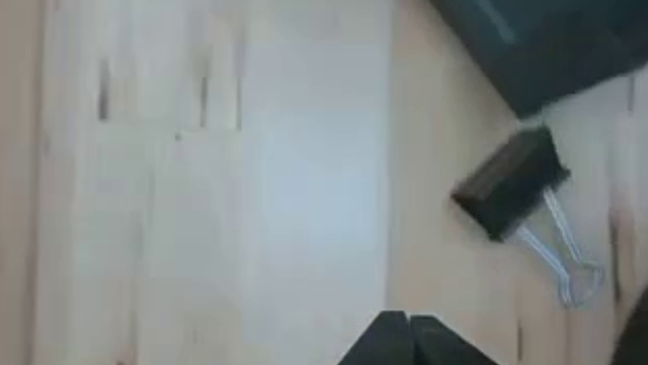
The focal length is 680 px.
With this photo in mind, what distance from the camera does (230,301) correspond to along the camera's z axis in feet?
0.616

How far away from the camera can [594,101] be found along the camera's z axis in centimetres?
22.2

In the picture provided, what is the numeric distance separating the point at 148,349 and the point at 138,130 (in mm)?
59

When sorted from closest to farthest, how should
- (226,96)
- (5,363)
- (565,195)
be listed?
1. (5,363)
2. (226,96)
3. (565,195)

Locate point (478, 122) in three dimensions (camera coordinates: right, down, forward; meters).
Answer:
(0.048, -0.019, 0.211)

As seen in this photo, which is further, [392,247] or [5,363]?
[392,247]

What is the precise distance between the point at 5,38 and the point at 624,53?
0.594ft

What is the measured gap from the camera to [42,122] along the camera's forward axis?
18.1 cm

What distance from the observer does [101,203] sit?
0.182 m

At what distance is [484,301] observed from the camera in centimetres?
20.6

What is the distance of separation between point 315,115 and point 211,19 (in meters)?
0.040

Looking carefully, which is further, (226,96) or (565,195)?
(565,195)

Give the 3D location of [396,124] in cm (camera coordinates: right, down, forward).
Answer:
(2.2, -1.7, 20.5)

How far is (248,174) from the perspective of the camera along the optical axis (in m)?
0.193

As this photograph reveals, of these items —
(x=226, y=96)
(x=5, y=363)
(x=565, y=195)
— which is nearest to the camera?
(x=5, y=363)

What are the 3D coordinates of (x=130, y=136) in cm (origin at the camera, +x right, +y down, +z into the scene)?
(-5.2, -1.2, 18.6)

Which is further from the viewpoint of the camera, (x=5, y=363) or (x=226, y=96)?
(x=226, y=96)

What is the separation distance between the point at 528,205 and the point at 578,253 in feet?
0.090

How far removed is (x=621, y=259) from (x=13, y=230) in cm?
18.4

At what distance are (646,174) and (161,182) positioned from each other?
0.157 meters

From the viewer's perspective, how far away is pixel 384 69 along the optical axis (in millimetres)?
206

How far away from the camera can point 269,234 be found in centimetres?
19.2

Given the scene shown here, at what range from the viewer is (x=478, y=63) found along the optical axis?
0.211 metres
